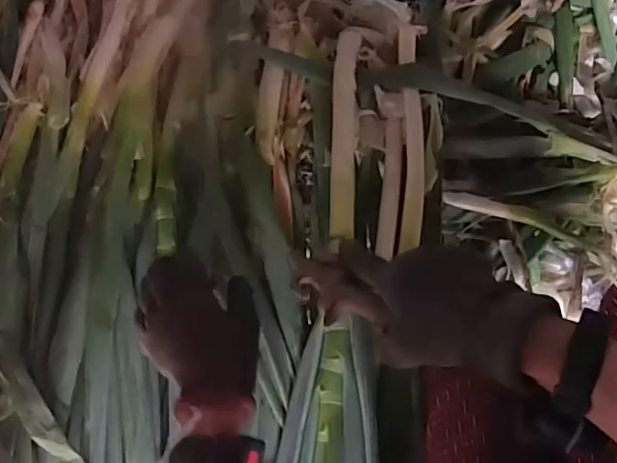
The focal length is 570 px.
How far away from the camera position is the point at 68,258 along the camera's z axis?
53.7 cm

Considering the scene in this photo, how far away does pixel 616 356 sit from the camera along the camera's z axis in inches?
12.02

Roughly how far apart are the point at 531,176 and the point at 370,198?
0.340 metres

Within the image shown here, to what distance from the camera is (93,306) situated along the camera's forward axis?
51.9 centimetres

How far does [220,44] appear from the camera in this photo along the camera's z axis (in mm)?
682

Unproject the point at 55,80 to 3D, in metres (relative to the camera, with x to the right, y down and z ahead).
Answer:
(-0.272, -0.179, 0.575)

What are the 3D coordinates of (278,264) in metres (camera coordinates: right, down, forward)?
(-0.031, 0.034, 0.583)

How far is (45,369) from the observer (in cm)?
49.9

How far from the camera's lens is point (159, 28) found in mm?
633

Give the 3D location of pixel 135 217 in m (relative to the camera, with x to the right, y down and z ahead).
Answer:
(-0.191, -0.018, 0.609)

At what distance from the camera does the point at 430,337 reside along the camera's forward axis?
14.71 inches

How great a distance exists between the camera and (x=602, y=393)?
0.304 meters

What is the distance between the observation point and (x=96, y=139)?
0.585 m
